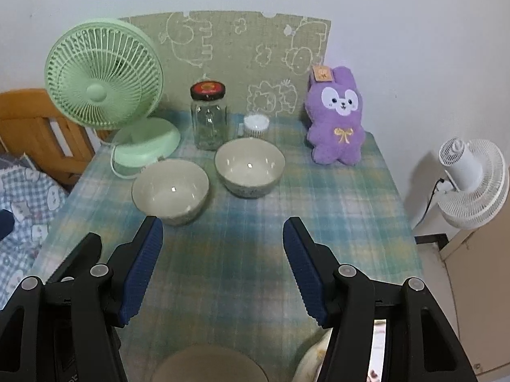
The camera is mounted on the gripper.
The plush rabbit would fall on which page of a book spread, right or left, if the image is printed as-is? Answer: right
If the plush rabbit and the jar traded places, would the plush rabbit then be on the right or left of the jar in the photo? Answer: left
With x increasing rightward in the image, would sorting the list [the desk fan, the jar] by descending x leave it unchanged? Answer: no
